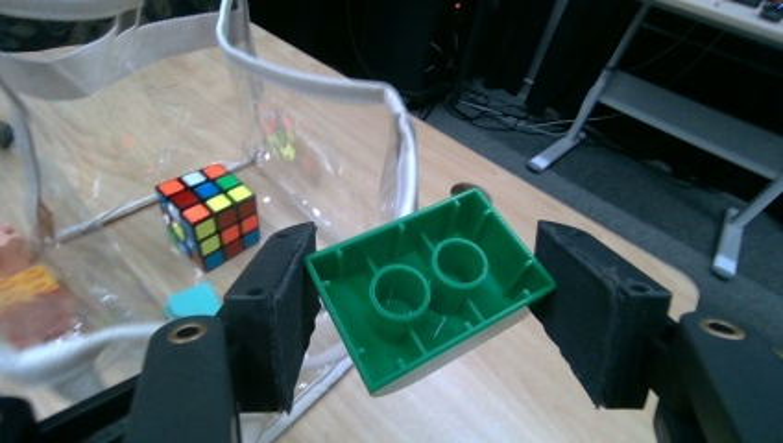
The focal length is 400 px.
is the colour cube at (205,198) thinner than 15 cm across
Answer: yes
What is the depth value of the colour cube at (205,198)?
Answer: I'd estimate 0.312 m.
